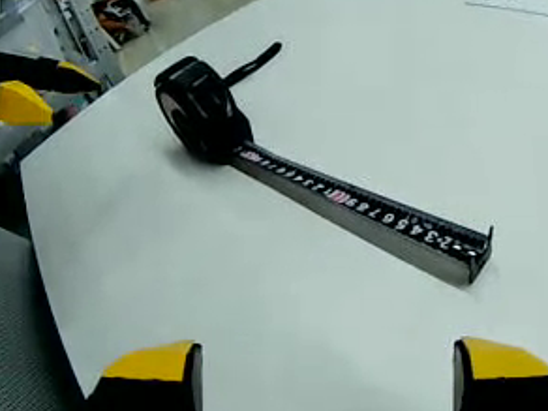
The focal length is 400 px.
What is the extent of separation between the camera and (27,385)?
23.9 centimetres

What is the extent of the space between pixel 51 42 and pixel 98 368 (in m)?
1.203

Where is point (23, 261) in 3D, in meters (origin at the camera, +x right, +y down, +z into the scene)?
(-0.266, 0.066, 0.357)

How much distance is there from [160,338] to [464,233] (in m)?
0.194

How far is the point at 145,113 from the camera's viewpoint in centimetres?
49.8

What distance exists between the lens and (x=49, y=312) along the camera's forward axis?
1.078ft

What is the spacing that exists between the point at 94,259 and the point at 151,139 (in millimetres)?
170

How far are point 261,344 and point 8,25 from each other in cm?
124.2

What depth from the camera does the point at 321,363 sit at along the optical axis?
0.195 metres

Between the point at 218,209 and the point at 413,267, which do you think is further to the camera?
the point at 218,209

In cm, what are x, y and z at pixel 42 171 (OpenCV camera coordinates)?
(-33.4, -3.7, 49.8)

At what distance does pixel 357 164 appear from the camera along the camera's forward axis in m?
0.291

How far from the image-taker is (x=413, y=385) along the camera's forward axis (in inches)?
6.65

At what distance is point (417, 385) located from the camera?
0.168m

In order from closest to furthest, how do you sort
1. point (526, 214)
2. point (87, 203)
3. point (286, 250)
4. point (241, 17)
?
1. point (526, 214)
2. point (286, 250)
3. point (87, 203)
4. point (241, 17)

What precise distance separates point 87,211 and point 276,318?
0.254 meters

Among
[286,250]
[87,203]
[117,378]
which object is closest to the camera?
[117,378]

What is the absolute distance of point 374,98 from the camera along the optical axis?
344 mm

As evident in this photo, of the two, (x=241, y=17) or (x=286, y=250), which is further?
(x=241, y=17)

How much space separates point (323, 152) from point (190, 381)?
24.8 cm

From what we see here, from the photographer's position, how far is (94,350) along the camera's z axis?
0.819 feet

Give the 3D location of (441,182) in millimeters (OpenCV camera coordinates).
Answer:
(112, -14, 248)
